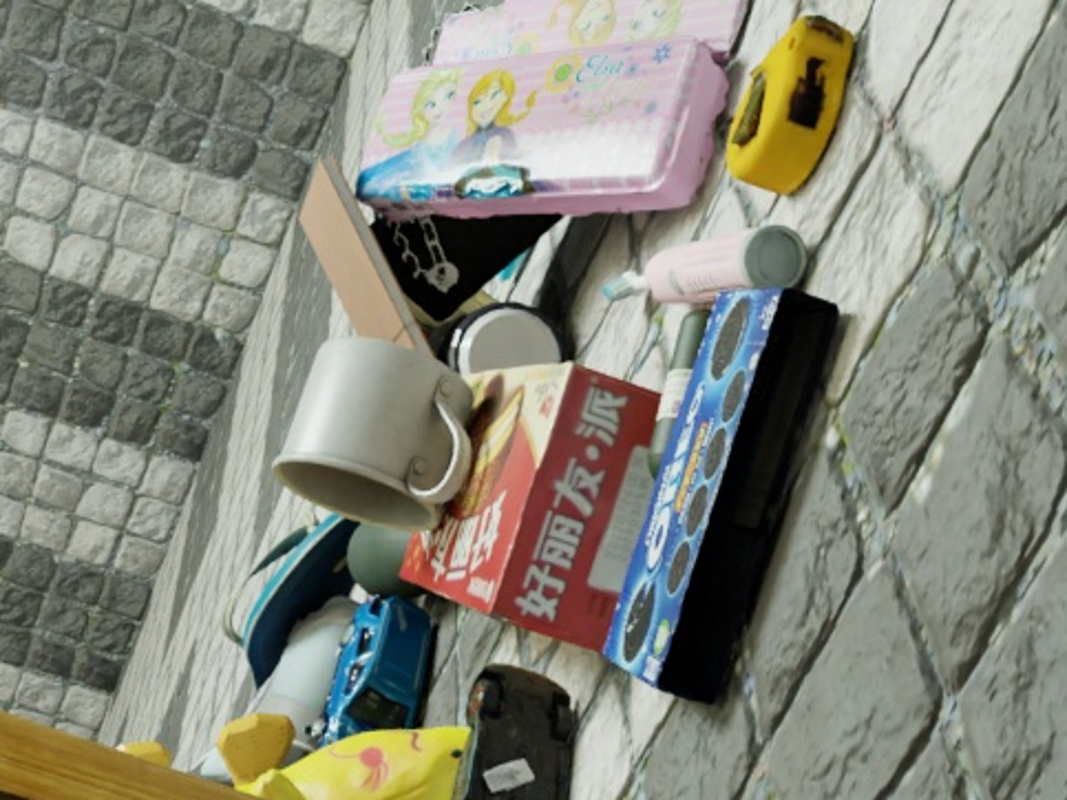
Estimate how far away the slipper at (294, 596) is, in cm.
139.6
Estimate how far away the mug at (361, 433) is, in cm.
96.2
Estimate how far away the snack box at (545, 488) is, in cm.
94.6
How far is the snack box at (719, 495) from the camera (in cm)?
74.6
